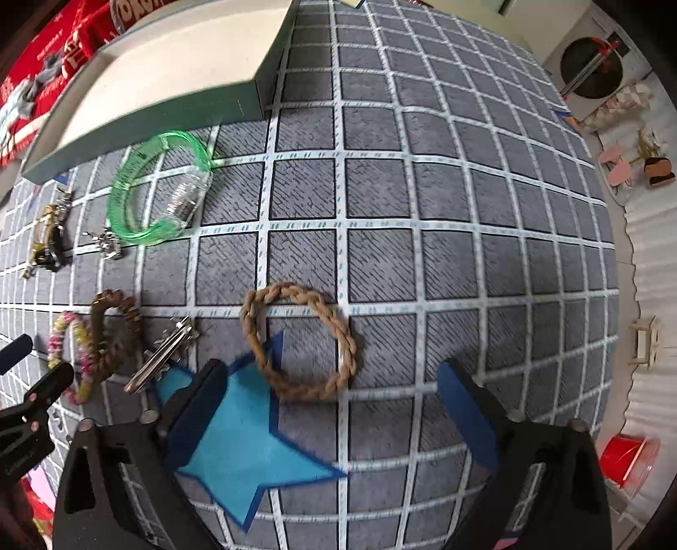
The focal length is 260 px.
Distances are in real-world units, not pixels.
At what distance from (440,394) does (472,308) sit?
45 millimetres

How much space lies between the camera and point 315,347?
113 mm

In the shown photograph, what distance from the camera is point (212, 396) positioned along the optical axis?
0.297 feet

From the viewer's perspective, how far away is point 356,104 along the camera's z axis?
0.125 metres

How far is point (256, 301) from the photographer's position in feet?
0.377

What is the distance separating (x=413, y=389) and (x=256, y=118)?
0.168m

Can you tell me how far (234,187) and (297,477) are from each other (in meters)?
0.153

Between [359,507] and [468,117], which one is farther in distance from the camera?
[468,117]

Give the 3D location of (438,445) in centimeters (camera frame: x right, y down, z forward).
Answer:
(5.5, 8.1, 10.9)

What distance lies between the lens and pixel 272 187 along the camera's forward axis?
120 mm

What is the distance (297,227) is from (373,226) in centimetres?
3.5

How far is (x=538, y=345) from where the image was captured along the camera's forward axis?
0.114 m

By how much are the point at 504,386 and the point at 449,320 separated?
0.176 ft

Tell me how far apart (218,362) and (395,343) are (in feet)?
0.255

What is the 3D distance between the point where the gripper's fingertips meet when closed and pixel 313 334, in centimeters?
2.4

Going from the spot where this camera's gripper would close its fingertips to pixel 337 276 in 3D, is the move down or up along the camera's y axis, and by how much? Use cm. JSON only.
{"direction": "up", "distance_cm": 4.2}

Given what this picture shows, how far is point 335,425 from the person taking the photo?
0.362 feet

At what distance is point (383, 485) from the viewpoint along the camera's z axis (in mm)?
107

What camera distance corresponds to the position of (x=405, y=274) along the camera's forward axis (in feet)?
0.382

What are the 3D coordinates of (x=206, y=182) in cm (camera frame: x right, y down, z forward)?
(-6.7, -5.7, 12.0)

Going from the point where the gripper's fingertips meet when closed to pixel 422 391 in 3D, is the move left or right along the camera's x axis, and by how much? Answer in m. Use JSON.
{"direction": "right", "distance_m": 0.042}

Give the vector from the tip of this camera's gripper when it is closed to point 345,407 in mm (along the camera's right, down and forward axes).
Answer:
(5, 18, -18)

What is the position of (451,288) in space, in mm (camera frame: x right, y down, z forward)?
(58, 0, 116)
